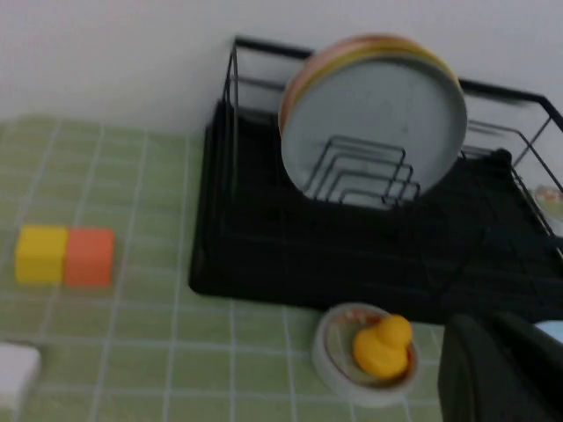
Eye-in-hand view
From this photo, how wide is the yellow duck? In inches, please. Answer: 2.0
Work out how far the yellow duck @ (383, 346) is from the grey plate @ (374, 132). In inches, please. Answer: 8.8
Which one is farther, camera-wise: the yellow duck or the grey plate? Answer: grey plate
